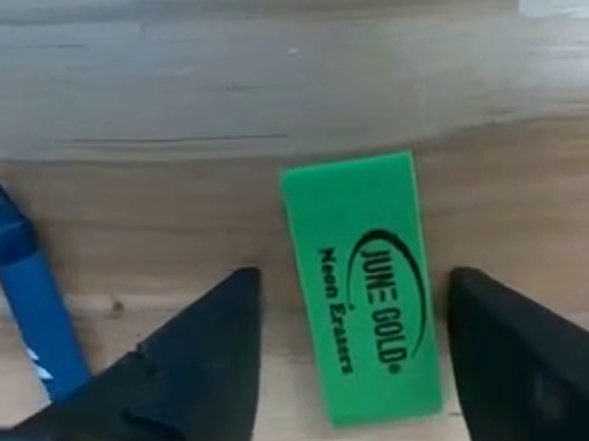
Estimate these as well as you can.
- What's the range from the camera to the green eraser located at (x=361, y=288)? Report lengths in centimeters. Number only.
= 10.1
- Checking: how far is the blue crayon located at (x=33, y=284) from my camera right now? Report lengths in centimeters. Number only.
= 10.5
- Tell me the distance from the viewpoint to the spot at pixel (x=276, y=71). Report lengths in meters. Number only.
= 0.097
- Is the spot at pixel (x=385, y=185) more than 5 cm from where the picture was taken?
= Yes
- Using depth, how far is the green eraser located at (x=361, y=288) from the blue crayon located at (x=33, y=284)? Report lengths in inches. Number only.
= 2.0
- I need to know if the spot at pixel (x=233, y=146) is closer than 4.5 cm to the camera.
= No
